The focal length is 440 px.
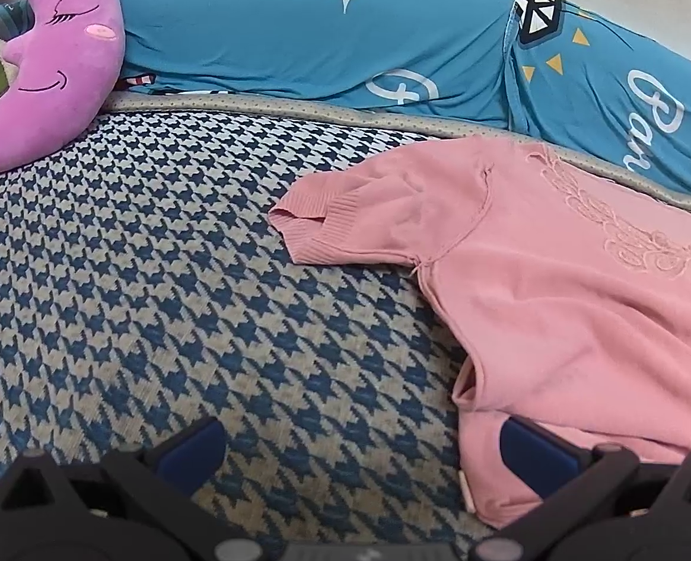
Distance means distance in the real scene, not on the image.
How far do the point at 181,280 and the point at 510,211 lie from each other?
0.791ft

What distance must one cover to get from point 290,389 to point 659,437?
0.208 metres

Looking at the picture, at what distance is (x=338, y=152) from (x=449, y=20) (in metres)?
0.191

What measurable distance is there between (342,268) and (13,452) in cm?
22.1

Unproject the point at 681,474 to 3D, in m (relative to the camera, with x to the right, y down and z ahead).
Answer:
(0.069, 0.039, 0.065)

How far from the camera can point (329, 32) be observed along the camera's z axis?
41.4cm

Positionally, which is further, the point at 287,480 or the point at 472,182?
the point at 472,182

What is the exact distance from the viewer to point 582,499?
2.54 inches

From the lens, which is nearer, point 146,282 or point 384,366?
point 384,366

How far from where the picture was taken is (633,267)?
29.4 centimetres

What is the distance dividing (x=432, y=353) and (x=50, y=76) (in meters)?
0.425

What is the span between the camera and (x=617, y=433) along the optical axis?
19.4cm

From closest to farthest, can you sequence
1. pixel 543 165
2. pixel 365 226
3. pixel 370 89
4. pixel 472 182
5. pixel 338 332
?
1. pixel 338 332
2. pixel 365 226
3. pixel 472 182
4. pixel 543 165
5. pixel 370 89

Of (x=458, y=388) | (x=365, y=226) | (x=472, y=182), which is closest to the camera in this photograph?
(x=458, y=388)

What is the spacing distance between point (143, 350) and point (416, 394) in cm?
14.6

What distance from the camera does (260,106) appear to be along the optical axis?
430mm

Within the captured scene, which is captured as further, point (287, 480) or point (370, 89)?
point (370, 89)

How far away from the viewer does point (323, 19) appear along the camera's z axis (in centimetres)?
40.8

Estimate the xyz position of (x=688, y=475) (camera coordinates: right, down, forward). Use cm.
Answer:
(7.0, 3.9, 6.3)

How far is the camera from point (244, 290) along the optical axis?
0.849 feet

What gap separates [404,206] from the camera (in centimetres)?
29.0

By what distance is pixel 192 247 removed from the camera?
28.0cm

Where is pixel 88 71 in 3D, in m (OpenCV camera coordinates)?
(-0.258, -0.214, 0.352)
